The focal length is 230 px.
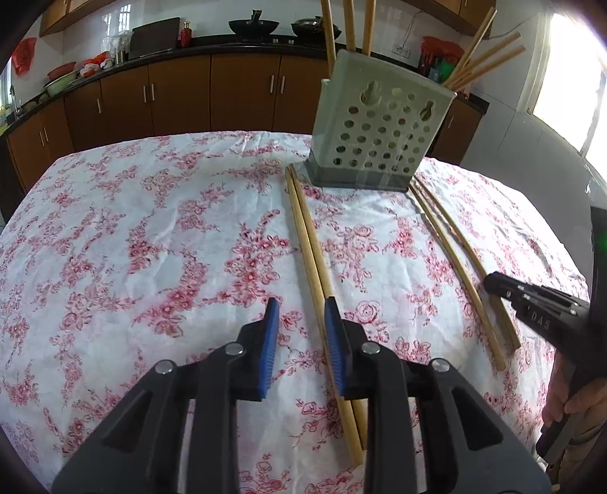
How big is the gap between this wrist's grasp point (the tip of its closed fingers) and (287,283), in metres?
0.03

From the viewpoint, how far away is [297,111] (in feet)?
3.94

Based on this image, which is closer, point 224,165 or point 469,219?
point 224,165

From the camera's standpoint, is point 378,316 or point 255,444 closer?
point 255,444

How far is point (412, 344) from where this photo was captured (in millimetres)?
138

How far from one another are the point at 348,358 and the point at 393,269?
12.3 centimetres

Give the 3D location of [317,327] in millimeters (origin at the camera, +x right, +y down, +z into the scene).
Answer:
(10, 49, 140)

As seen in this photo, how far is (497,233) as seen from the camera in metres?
0.26

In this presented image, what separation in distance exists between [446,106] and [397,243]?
0.522 ft

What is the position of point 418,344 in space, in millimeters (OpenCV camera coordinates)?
(82, 68, 139)

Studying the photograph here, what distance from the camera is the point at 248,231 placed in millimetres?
182

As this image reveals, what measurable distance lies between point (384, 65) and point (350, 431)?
259 mm

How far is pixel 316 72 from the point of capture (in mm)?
1019

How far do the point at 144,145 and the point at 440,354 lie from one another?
425 millimetres

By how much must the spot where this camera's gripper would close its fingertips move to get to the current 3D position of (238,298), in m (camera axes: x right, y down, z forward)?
(-0.041, -0.002, 0.014)

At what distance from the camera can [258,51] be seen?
2.882 ft

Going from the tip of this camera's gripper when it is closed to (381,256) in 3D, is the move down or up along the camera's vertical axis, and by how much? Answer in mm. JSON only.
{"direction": "up", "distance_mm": 27}

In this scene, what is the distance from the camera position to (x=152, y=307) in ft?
0.42

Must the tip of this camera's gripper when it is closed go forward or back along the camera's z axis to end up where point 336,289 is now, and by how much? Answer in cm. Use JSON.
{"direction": "forward", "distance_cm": 3.0}

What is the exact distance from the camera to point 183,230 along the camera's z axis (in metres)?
0.17

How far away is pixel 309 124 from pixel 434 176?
3.773ft

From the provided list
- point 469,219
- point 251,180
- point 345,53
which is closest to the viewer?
point 345,53

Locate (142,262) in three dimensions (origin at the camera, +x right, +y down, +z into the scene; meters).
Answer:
(-0.120, 0.011, 0.146)

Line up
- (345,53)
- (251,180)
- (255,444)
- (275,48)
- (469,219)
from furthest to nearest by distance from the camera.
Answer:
1. (275,48)
2. (469,219)
3. (251,180)
4. (345,53)
5. (255,444)

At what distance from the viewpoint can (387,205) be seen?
241 millimetres

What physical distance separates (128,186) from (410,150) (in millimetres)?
316

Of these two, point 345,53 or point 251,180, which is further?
point 251,180
